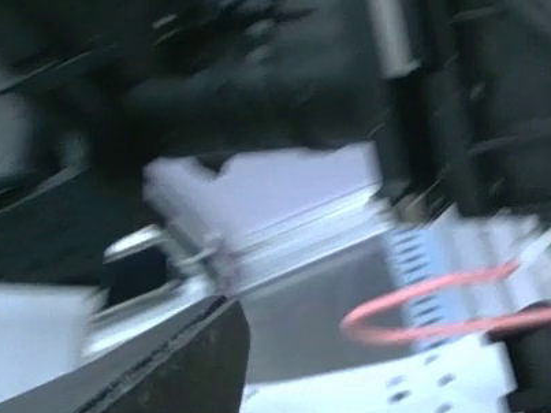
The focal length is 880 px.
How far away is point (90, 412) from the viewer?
10.0cm

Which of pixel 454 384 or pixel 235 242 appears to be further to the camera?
pixel 235 242

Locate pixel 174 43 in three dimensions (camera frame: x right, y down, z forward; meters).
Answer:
(-0.030, -0.052, 0.296)

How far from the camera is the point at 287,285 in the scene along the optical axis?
82.8 cm

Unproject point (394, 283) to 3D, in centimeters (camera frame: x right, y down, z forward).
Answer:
(10.6, 6.8, 77.2)

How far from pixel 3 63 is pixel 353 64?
112 millimetres

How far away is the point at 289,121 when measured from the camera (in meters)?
0.291

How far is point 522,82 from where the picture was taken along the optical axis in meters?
0.252

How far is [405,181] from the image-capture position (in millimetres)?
260

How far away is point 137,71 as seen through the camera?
0.303 metres

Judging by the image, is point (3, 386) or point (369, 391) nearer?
point (3, 386)

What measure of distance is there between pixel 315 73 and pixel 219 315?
0.150 meters

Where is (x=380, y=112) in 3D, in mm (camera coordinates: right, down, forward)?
(32, -28, 259)

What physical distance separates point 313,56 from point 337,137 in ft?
0.091

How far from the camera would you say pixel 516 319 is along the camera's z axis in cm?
52.3

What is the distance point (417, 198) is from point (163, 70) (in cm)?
10.0

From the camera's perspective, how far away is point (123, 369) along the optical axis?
11.4cm

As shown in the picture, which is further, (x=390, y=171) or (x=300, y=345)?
(x=300, y=345)

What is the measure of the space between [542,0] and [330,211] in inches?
23.90

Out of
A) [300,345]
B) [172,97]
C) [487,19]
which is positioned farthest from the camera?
[300,345]

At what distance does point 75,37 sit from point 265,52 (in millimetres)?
57

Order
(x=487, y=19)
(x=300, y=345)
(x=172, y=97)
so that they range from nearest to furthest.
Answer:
(x=487, y=19)
(x=172, y=97)
(x=300, y=345)

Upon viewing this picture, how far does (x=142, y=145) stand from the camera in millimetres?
327
